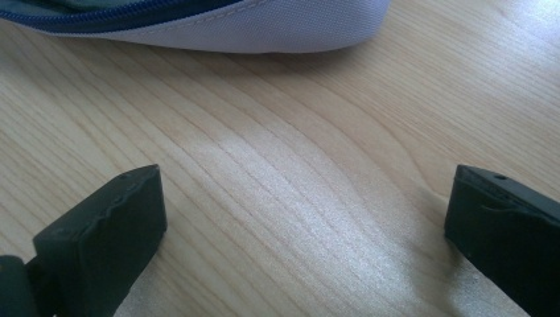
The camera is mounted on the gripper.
Q: i need the depth for the case seen at (x=264, y=29)
[A] 14.7 in
[B] 28.6 in
[C] 3.9 in
[D] 7.5 in
A: [C] 3.9 in
Q: how far the spot at pixel (x=111, y=111) from the spot at pixel (x=155, y=131)
[A] 0.4 in
[B] 1.9 in
[C] 0.9 in
A: [C] 0.9 in
Q: At what distance from the camera does the spot at pixel (x=517, y=258) appear?
[A] 2.5 in
[B] 7.8 in
[C] 13.9 in
[D] 4.4 in
A: [A] 2.5 in
Q: Give an estimate of the distance between the spot at pixel (x=494, y=229) and the case seen at (x=264, y=29).
[A] 3.5 in
[B] 6.9 in
A: [A] 3.5 in
Q: What depth would a depth sensor at the camera report for the spot at pixel (x=494, y=229)?
[A] 4.8 in
[B] 1.5 in
[C] 2.7 in
A: [C] 2.7 in
Q: Is the distance from the camera to the spot at pixel (x=111, y=111) smaller than the distance from the camera to the spot at pixel (x=289, y=15)?
[A] Yes
[B] No
A: [B] No
Q: The spot at pixel (x=421, y=110) is how far from the spot at pixel (x=517, y=258)?
[A] 0.9 in
[B] 1.5 in
[C] 0.5 in
[D] 2.6 in
A: [D] 2.6 in
